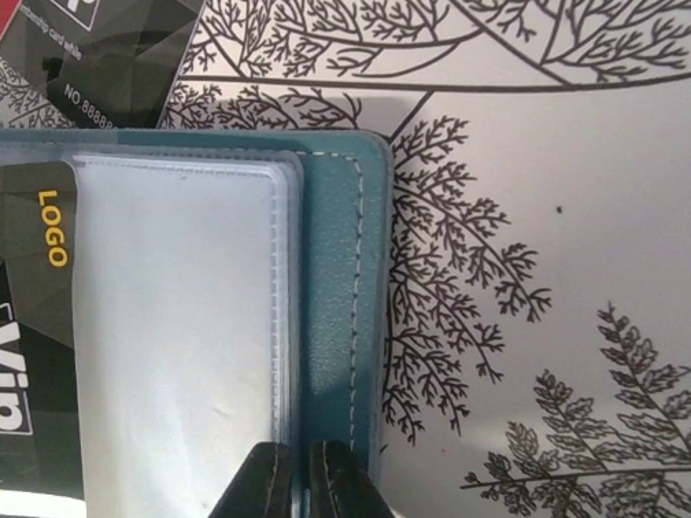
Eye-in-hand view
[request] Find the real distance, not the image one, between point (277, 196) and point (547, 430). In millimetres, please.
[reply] Around 50 mm, point to point.
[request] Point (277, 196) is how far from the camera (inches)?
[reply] Depth: 3.4 in.
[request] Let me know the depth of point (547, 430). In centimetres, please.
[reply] Close to 8.2 cm.
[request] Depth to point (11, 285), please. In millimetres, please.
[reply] I'd estimate 114 mm.
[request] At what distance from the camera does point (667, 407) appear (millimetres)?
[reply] About 74 mm from the camera.
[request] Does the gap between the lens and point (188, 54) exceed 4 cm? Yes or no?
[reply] yes
